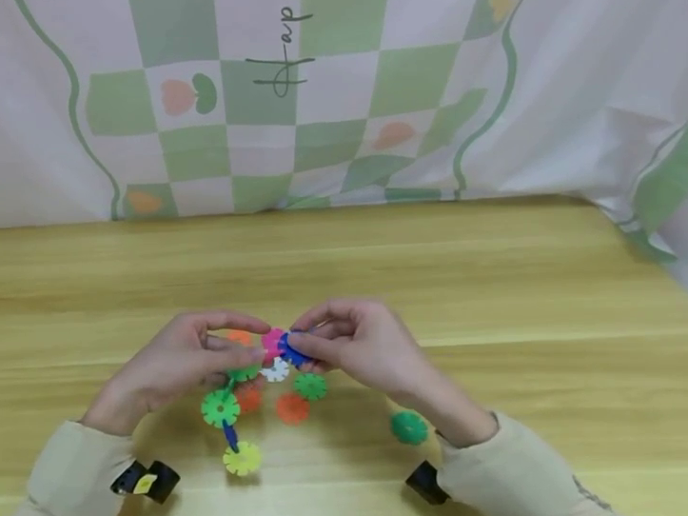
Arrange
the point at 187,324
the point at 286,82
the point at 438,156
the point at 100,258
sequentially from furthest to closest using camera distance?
1. the point at 438,156
2. the point at 100,258
3. the point at 286,82
4. the point at 187,324

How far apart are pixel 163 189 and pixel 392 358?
411mm

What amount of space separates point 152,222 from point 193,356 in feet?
1.238

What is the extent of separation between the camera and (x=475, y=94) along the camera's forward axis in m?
0.595

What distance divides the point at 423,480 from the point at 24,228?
61.9cm

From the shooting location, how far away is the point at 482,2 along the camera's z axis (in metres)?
0.479

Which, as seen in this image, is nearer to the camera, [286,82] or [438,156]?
[286,82]

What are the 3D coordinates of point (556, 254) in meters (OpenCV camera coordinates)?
(0.261, -0.007, 0.670)

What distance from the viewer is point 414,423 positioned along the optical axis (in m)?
0.464

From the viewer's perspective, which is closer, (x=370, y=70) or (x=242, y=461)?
(x=242, y=461)

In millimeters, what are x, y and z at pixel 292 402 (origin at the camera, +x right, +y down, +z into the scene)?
(-52, 160, 460)

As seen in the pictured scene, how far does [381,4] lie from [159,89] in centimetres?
24.7

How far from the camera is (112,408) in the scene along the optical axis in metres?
0.303

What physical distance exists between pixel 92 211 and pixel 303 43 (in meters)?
0.396

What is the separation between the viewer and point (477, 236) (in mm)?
681

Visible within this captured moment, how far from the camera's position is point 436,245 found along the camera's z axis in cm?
65.6

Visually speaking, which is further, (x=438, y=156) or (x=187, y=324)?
(x=438, y=156)

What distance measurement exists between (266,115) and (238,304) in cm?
25.3

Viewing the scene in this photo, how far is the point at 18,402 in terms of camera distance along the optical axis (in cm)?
40.6

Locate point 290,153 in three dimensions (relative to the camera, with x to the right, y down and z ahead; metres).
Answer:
(-0.068, -0.147, 0.574)

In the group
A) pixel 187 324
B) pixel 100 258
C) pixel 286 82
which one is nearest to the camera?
pixel 187 324

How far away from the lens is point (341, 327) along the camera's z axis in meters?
0.407

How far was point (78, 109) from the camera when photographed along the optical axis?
1.532 feet
